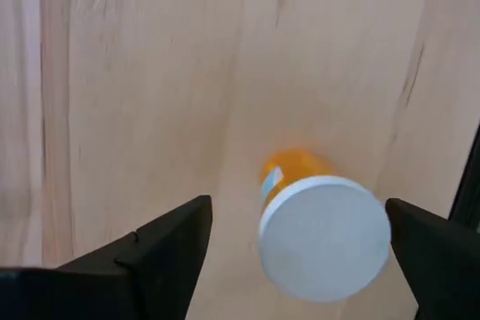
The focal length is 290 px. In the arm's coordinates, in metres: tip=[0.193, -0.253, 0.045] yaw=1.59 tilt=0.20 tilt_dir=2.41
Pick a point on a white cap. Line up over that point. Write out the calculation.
White cap: at (324, 229)
Going straight down, the gripper lands at: (303, 212)
Error right in the image ≈ 0.004 m
Error up in the image ≈ -0.001 m
Image right, in the arm's axes = (cos(yaw), sin(yaw)) = (cos(1.59), sin(1.59)) = (-0.019, 1.000)
Image up, in the arm's axes = (-sin(yaw), cos(yaw)) = (-1.000, -0.019)
Move = error right × image right + error up × image up = 0.004 × (-0.019, 1.000) + (-0.001) × (-1.000, -0.019) = (0.001, 0.004) m
Target = tip + move = (0.193, -0.253) + (0.001, 0.004) = (0.194, -0.249) m
Distance to move = √(0.001² + 0.004²) = 0.004 m
Lined up before moving (within 0.02 m)? 0.004 < 0.02, so yes
